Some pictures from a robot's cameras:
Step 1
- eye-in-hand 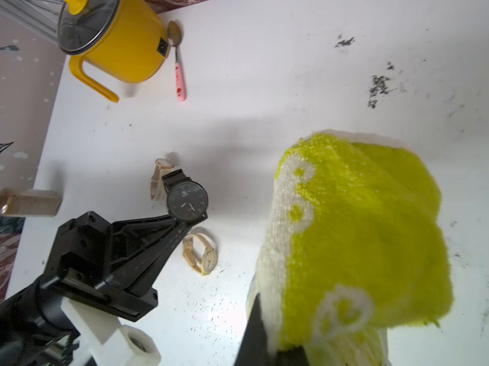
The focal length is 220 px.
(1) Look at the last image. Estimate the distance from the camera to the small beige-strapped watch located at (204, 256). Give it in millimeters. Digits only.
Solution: 360
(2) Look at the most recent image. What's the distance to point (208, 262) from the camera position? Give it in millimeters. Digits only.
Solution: 367
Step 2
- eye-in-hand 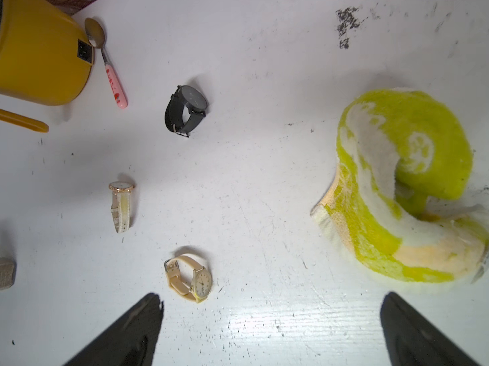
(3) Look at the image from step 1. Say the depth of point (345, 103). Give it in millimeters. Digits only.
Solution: 319
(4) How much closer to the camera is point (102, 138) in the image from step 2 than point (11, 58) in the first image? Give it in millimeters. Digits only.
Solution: 240
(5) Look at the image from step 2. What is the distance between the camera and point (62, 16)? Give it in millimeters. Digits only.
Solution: 406
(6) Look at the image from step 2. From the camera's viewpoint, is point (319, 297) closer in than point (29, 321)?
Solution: Yes
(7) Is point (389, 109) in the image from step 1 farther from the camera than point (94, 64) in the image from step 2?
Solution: No
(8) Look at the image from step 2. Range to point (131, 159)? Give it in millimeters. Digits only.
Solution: 393
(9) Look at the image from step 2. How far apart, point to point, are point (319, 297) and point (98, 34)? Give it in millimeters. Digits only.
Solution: 530
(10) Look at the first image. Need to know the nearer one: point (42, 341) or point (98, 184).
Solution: point (42, 341)
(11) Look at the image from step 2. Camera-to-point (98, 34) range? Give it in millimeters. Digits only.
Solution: 423
